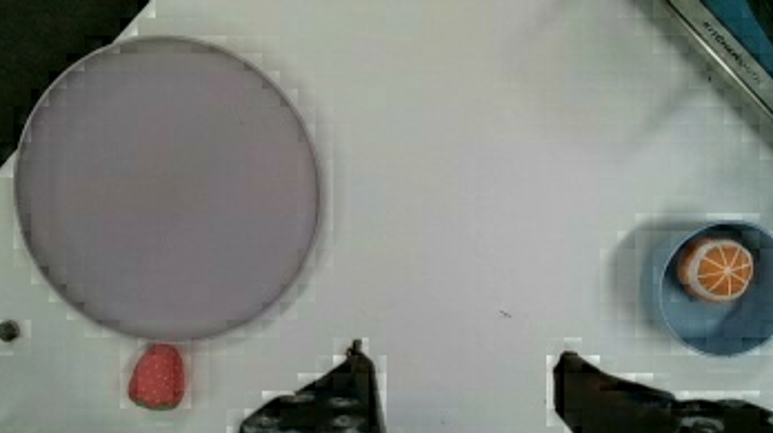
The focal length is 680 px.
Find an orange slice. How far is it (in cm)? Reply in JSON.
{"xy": [714, 269], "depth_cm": 53.1}
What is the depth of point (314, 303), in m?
0.556
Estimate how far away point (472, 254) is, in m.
0.559
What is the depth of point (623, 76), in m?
0.564
